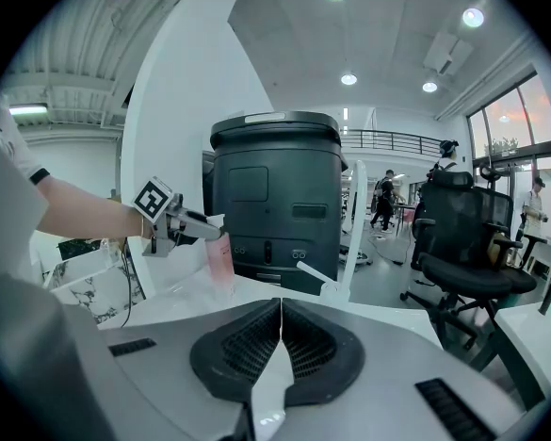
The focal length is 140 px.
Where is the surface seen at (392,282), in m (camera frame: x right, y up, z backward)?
(1.183, -0.616, -1.106)

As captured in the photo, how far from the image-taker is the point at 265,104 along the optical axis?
7.895 feet

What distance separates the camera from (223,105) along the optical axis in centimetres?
147.5

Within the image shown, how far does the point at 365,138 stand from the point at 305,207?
19.938 feet

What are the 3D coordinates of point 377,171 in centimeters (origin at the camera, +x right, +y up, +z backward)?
(380.2, 188.2, -452.3)

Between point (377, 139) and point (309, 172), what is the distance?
598.4cm

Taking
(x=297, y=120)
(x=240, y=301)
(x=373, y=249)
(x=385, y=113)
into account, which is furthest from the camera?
(x=385, y=113)

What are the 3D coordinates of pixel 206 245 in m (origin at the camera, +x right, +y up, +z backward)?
(-0.159, -0.056, -0.308)

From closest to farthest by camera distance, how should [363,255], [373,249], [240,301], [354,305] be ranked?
[354,305]
[240,301]
[363,255]
[373,249]

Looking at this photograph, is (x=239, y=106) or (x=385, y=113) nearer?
(x=239, y=106)

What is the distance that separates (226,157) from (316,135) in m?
0.336

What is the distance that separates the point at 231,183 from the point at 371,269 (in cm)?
174.1

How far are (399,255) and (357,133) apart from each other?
5.035 m

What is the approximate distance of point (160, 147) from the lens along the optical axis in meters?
0.334

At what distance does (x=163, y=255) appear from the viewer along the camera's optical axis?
0.838 ft

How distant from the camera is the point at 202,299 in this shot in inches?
13.24

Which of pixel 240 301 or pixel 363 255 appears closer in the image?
pixel 240 301

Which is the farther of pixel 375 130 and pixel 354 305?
pixel 375 130

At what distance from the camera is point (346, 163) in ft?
1.793

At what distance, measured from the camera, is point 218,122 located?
428 mm

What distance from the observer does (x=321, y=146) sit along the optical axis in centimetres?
44.8

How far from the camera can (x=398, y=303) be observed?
0.804 m

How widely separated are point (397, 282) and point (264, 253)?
1.488 metres
